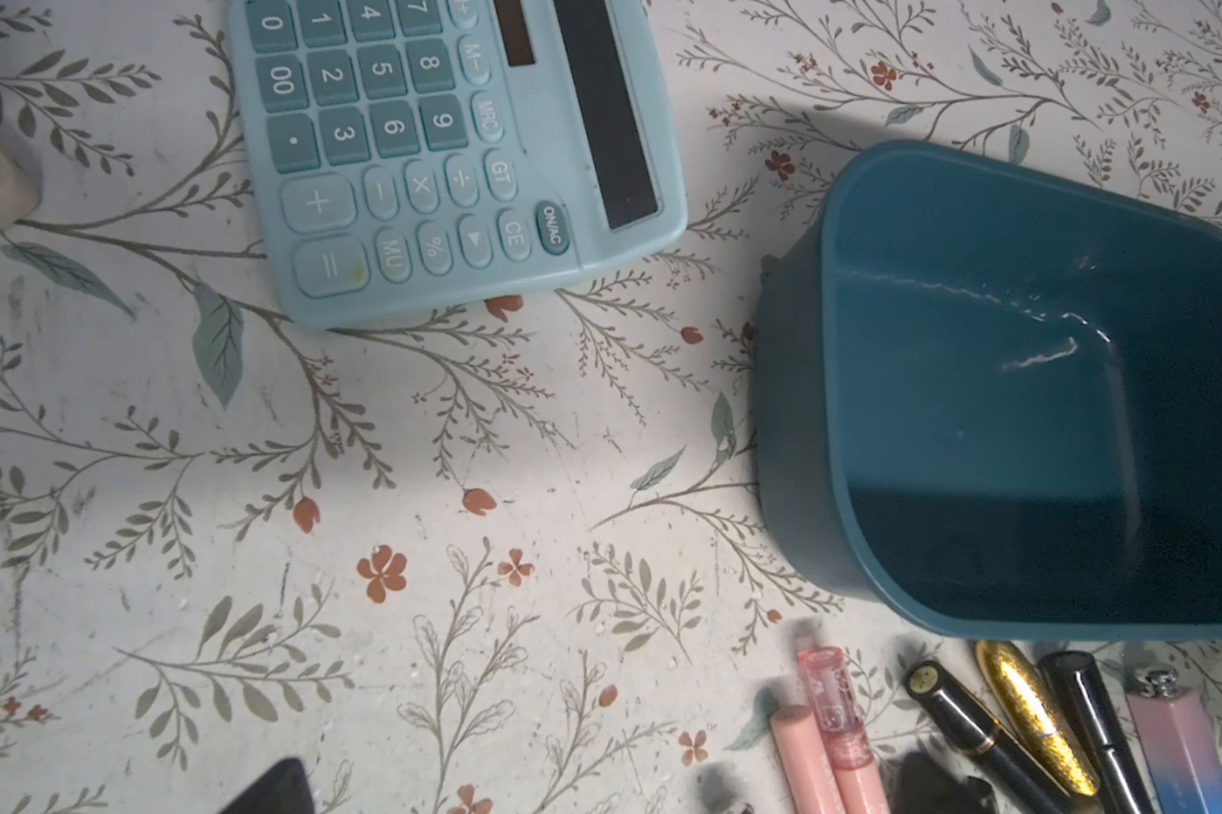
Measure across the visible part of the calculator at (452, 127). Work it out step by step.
Actual size ≈ 14.6 cm
Edges: (250, 165), (664, 89)
Apparent size = √((664 − 250)² + (165 − 89)²) = 421 px
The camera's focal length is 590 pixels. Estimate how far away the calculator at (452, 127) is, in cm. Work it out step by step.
Depth = focal length × actual size / apparent size = 590 × 14.6 / 421 = 20.5 cm
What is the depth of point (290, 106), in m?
0.20
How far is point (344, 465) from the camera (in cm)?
20.4
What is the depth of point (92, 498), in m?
0.18
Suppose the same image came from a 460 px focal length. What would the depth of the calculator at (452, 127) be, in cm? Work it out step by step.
Depth = focal length × actual size / apparent size = 460 × 14.6 / 421 = 16.0 cm
